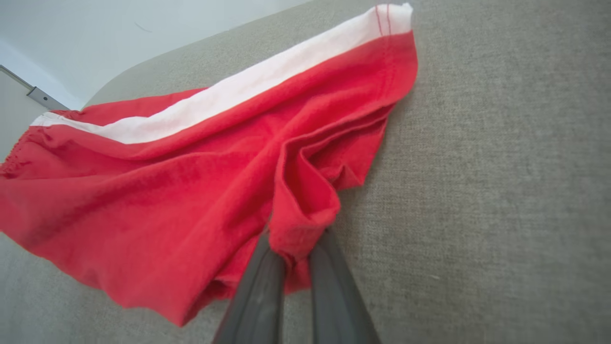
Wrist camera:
Query: What's the camera's distance to the point at column 423, row 167? Roughly is fine. Reply in plain English.
Result: In this image, the depth of the point at column 423, row 167 is roughly 10 centimetres.
Query: What's the camera's distance to the point at column 283, row 33? Roughly is fine. Reply in plain English.
Result: In this image, the depth of the point at column 283, row 33 is roughly 20 centimetres.
Query: What's the camera's distance to the point at column 251, row 93? Roughly is fine. Reply in plain English.
Result: In this image, the depth of the point at column 251, row 93 is roughly 13 centimetres.
Query: What's the camera's distance to the point at column 123, row 195? Roughly is fine. Reply in plain English.
Result: In this image, the depth of the point at column 123, row 195 is roughly 13 centimetres.
Query: What's the camera's distance to the point at column 560, row 214? Roughly is fine. Reply in plain English.
Result: In this image, the depth of the point at column 560, row 214 is roughly 8 centimetres.
Query: What's the camera's distance to the point at column 452, row 33? Roughly is fine. Reply in plain English.
Result: In this image, the depth of the point at column 452, row 33 is roughly 13 centimetres.
Query: Distance of the point at column 233, row 163 from camera < 21 centimetres?
Result: Yes.
